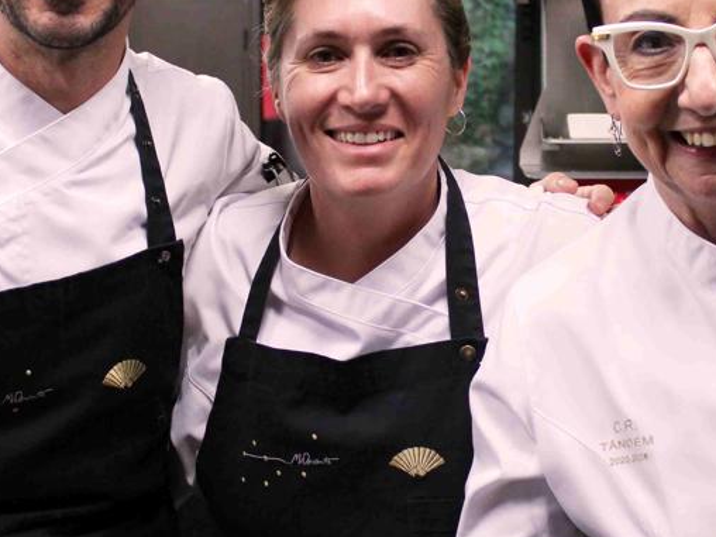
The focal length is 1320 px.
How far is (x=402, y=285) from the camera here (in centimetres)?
141

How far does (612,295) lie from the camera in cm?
118

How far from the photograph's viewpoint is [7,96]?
1404 millimetres

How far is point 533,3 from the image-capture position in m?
2.36

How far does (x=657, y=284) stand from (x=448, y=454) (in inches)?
11.9

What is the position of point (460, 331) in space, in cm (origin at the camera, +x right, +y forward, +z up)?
(11, 139, -7)

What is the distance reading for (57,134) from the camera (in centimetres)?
141

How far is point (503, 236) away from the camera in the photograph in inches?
57.3

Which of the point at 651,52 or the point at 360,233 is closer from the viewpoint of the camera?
the point at 651,52

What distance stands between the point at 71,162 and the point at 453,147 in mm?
2975

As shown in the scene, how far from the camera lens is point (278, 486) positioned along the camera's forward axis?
1364 mm

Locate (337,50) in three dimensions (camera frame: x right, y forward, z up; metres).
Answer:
(-0.02, 1.38, 0.23)

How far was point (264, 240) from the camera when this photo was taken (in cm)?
147

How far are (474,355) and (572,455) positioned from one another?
0.24 meters

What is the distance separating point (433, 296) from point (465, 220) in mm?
98

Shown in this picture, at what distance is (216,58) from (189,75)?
4.44ft

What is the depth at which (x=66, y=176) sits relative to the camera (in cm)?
140

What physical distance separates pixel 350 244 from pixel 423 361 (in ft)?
0.51

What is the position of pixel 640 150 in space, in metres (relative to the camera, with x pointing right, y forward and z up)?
(0.24, 1.11, 0.10)

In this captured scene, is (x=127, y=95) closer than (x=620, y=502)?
No
